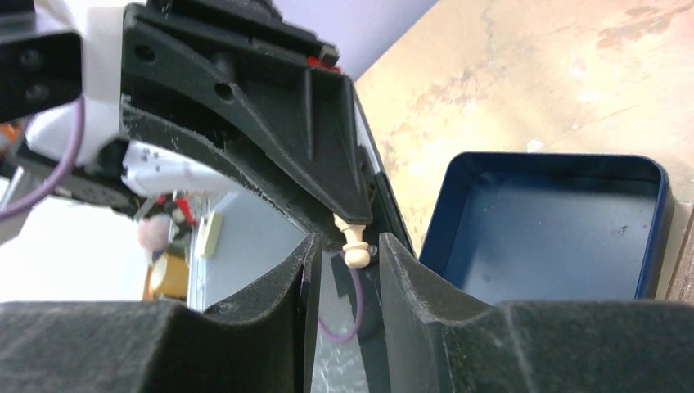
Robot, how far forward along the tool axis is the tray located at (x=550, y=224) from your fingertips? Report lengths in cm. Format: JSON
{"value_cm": 11.5}
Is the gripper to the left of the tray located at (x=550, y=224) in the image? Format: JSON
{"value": true}
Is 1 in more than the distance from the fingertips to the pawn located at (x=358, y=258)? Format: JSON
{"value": true}
